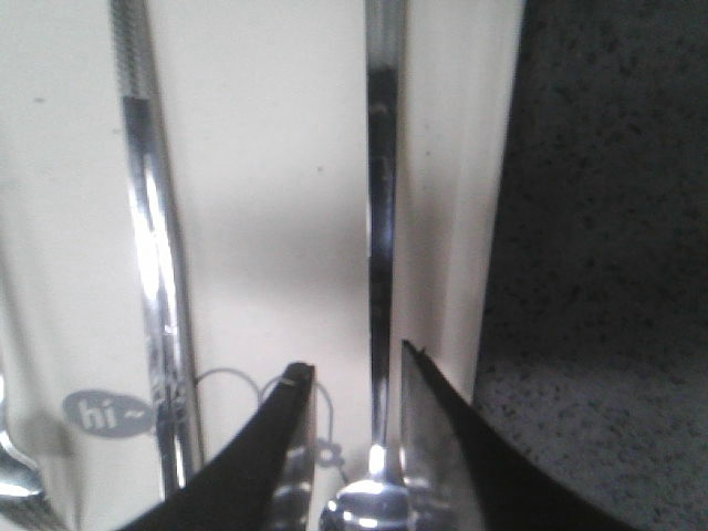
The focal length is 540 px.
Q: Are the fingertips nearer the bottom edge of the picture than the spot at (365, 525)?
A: no
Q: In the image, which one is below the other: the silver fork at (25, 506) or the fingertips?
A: the silver fork at (25, 506)
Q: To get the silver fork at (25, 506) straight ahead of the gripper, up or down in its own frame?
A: down
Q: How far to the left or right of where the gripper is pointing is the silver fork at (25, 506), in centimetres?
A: left by 10.8 cm
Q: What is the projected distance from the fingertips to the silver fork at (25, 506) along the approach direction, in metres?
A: 0.038 m
